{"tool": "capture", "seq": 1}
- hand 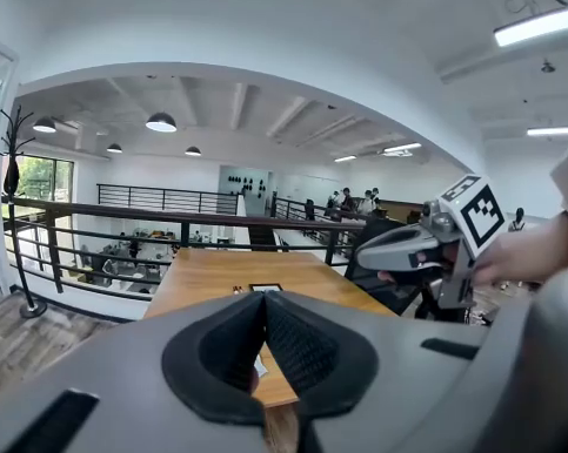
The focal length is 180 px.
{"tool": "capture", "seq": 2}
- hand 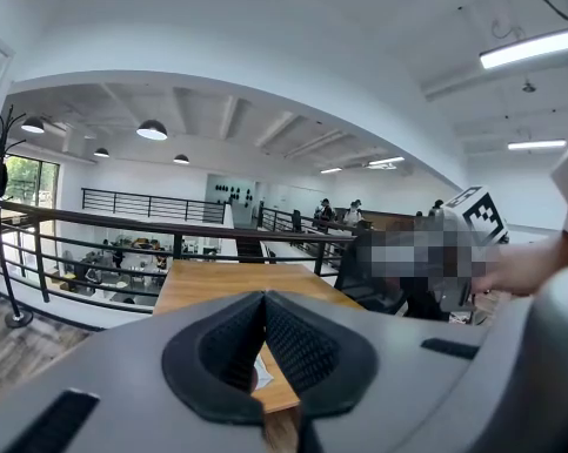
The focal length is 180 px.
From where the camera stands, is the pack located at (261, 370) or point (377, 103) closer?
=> pack located at (261, 370)
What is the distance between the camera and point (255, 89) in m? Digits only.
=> 1.15
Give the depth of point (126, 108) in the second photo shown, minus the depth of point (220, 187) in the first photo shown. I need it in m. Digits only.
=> -3.66
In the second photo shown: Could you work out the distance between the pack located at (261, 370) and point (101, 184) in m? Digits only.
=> 7.83
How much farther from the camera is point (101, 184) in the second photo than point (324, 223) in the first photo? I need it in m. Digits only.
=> 2.78
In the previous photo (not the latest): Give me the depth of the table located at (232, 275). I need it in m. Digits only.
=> 0.90
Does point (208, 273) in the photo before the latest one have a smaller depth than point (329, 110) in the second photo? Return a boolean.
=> true
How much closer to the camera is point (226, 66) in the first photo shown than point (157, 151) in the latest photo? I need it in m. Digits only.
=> 4.07
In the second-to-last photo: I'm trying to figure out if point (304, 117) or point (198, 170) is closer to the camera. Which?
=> point (304, 117)
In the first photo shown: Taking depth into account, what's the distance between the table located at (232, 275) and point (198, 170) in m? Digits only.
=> 6.39
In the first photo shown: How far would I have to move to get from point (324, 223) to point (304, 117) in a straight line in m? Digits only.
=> 4.43
